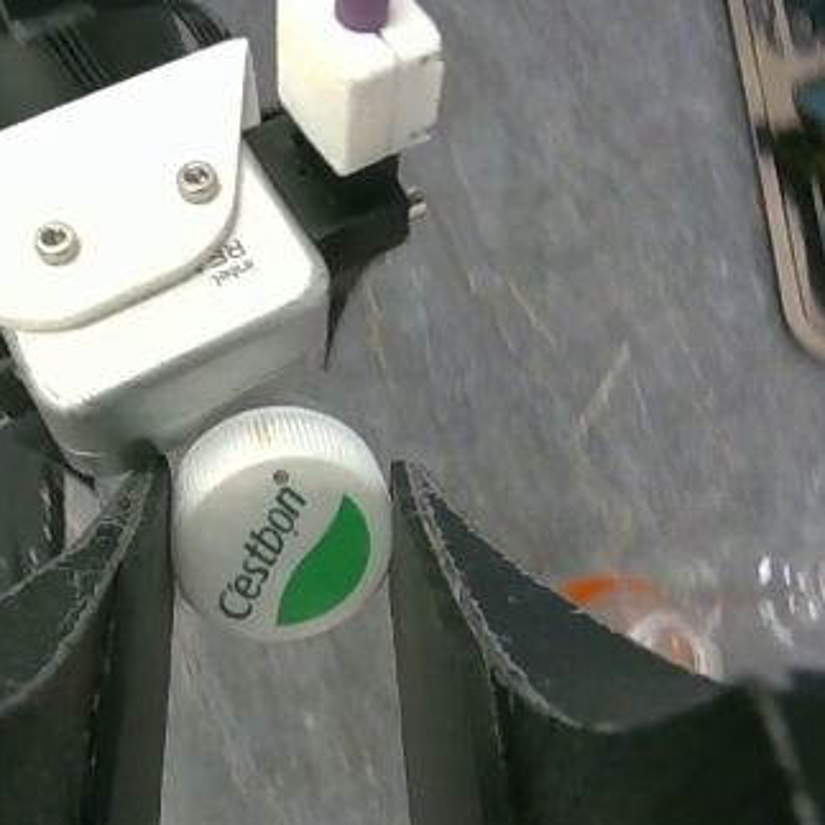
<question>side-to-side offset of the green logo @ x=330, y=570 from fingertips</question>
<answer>right 0.006 meters</answer>
